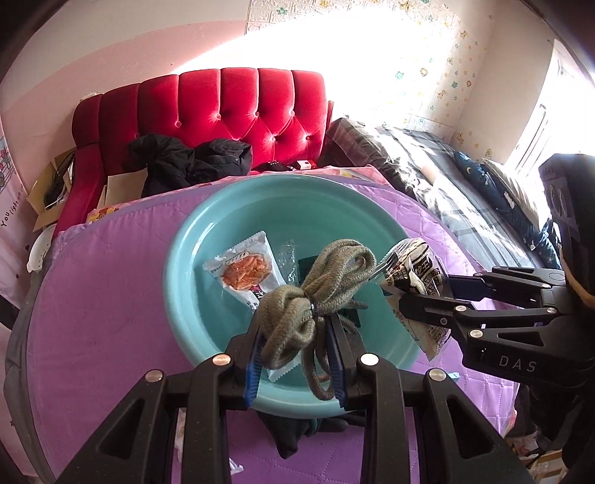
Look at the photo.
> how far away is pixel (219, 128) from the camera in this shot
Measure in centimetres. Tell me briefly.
The distance between the lens and pixel (219, 128) is 86 cm.
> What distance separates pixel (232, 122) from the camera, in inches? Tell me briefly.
Seen from the camera, pixel (232, 122) lies at a depth of 34 in.
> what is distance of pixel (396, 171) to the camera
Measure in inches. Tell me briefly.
From where the picture was taken, pixel (396, 171) is about 37 in away.
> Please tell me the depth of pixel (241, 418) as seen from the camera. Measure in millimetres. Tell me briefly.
Pixel (241, 418) is at a depth of 198 mm.
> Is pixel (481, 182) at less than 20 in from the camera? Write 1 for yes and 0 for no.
0
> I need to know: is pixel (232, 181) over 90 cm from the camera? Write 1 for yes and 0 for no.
0
